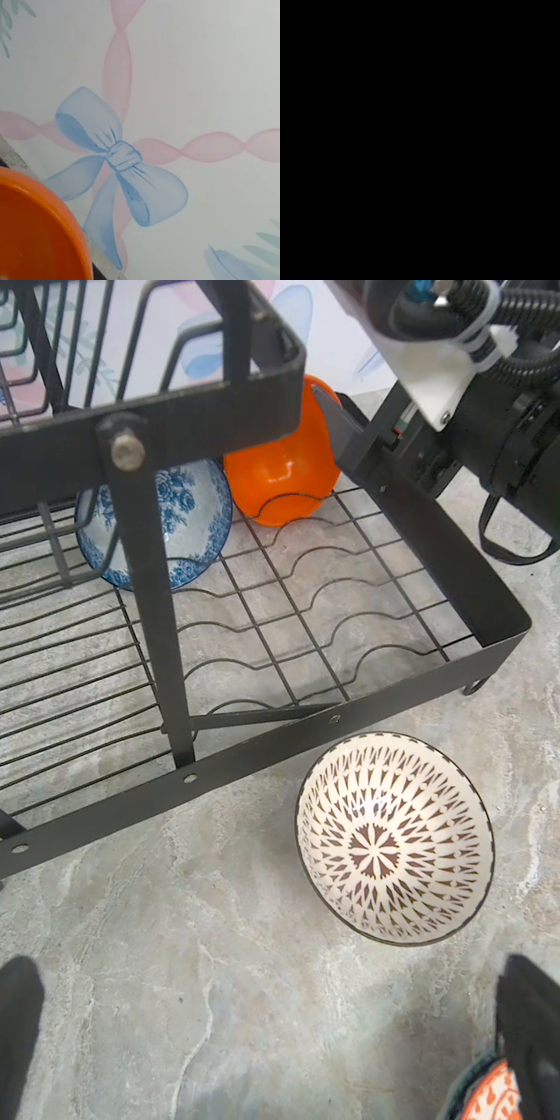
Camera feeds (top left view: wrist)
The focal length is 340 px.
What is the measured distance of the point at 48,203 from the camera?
0.560ft

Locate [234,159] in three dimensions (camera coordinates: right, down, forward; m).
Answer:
(0.085, 0.016, 0.301)

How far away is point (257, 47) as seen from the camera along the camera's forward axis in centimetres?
26.1

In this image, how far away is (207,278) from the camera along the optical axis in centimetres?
35.2

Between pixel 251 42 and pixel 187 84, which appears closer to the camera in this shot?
pixel 251 42

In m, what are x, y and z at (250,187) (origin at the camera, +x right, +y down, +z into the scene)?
(0.101, 0.039, 0.307)

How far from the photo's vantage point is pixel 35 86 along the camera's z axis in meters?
0.314

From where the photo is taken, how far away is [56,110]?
0.318 m

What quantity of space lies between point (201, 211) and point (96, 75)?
0.498 ft

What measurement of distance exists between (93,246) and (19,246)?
16.6 centimetres

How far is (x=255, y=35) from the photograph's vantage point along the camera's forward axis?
0.847 feet

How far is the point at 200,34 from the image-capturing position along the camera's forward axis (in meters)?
0.267

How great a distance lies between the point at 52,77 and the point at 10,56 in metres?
0.039

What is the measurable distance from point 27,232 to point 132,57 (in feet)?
0.516

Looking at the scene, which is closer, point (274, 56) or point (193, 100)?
point (274, 56)

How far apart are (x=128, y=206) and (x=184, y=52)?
14.8 centimetres

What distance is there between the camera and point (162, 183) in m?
0.324

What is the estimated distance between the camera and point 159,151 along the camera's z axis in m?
0.313

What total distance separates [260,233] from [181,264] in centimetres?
8.4

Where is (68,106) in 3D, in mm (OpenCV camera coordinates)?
(-62, -30, 314)
